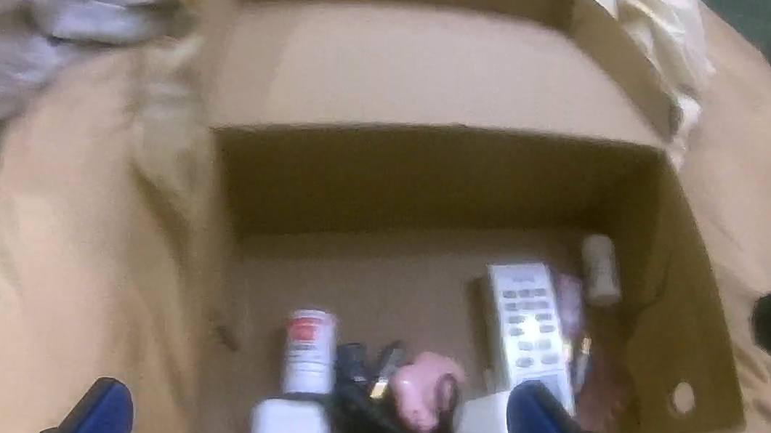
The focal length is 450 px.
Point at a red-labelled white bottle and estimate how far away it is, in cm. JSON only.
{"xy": [309, 349], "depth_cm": 24.7}
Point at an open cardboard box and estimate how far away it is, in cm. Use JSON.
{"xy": [689, 338], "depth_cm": 20.7}
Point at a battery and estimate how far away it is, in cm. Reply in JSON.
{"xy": [387, 370], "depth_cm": 25.5}
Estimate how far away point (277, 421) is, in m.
0.232
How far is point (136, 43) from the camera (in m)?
0.437
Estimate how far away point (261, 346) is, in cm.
27.1
